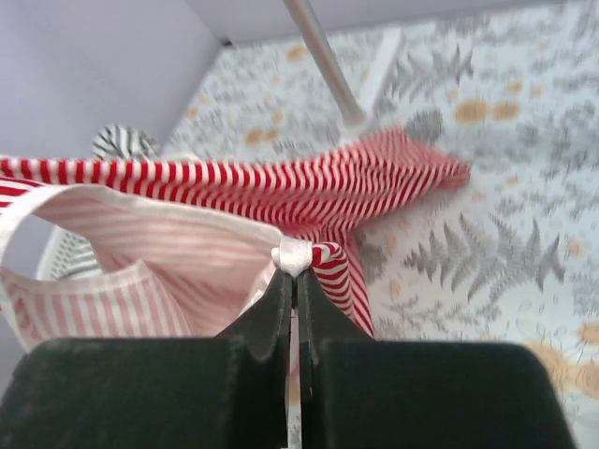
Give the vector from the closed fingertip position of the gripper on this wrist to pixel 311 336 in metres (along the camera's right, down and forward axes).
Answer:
(0.004, 0.004, -0.070)

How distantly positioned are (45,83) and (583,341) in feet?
2.771

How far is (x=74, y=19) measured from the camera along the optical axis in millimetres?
655

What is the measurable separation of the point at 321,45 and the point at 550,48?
0.298 metres

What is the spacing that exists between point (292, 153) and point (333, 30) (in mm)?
298

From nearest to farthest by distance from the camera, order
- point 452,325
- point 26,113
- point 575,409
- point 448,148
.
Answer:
point 575,409 → point 452,325 → point 448,148 → point 26,113

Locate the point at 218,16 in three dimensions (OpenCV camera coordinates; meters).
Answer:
(-0.182, -0.476, 0.816)

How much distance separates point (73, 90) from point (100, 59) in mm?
82

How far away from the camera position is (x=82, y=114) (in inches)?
27.39

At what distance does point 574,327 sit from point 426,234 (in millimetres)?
166

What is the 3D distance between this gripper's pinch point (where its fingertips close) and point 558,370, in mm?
306

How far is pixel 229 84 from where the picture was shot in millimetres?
785

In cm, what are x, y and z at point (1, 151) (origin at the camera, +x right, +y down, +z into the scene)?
(-49.9, -13.0, 60.8)

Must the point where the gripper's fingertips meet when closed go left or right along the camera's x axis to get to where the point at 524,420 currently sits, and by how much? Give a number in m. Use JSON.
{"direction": "right", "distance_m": 0.020}

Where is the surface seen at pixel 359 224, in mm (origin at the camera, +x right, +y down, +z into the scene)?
(78, -5, 480)

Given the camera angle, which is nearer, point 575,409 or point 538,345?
point 575,409

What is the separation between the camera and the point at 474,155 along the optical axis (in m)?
0.447

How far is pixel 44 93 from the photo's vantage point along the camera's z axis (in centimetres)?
64.1

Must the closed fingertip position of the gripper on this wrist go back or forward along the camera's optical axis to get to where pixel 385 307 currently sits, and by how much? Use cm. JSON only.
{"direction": "forward", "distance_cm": 27.0}

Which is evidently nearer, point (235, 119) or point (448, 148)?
point (448, 148)

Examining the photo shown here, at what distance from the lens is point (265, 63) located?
2.480 ft

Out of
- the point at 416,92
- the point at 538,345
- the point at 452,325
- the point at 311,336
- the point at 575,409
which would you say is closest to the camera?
the point at 311,336

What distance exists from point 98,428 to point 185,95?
0.932 m

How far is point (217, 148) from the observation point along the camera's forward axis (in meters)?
0.704

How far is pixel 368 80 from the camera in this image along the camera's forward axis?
22.26 inches

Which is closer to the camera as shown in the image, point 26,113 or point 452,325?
point 452,325

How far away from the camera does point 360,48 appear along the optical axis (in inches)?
24.98
